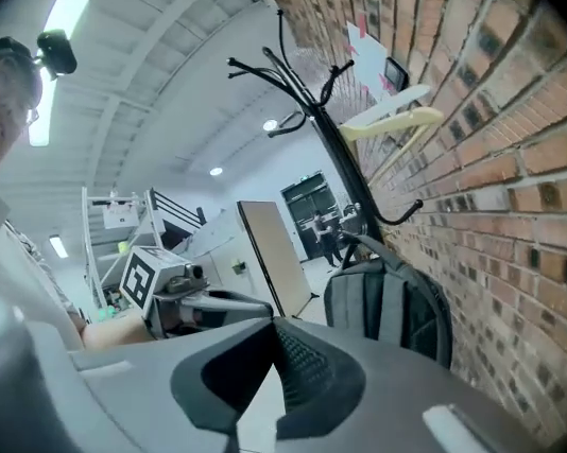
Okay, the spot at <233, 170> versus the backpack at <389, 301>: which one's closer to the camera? The backpack at <389, 301> is nearer.
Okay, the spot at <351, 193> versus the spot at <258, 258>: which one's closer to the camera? The spot at <351, 193> is nearer.
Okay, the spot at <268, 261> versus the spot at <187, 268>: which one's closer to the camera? The spot at <187, 268> is nearer.
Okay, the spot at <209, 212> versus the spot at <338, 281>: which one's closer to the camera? The spot at <338, 281> is nearer.
